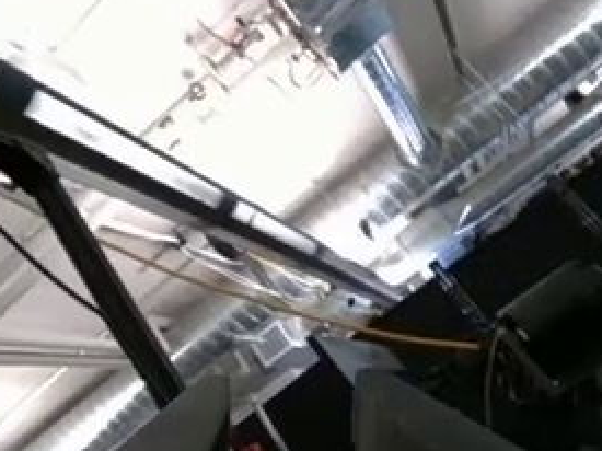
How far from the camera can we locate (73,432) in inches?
183.92

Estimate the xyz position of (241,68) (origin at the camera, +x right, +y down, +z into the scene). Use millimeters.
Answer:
(-270, -686, 3210)

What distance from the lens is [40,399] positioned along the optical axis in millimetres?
4680

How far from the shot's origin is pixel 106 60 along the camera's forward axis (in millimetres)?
2708

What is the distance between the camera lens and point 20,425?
4676 millimetres

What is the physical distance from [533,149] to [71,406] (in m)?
3.670

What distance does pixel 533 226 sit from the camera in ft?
10.495

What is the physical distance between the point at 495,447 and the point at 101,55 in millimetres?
2794

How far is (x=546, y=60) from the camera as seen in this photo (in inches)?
185.82

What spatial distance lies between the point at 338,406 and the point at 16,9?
1.854m

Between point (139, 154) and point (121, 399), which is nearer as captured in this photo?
point (139, 154)

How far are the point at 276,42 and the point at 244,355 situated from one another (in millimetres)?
2549

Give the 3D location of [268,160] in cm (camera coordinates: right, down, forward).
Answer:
(-18.6, -34.0, 387.6)

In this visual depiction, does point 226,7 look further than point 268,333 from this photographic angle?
No

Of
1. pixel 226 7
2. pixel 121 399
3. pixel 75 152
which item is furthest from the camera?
pixel 121 399

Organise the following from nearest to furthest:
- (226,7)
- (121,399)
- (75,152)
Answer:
(75,152), (226,7), (121,399)

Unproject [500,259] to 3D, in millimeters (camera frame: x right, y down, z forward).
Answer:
(838, 151, 3155)

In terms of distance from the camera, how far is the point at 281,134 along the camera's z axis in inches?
149.09

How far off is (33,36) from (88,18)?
0.677ft

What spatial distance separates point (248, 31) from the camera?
3024mm

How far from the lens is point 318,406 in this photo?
2890 mm

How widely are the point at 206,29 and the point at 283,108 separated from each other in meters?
0.784

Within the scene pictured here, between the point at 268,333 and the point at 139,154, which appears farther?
the point at 268,333
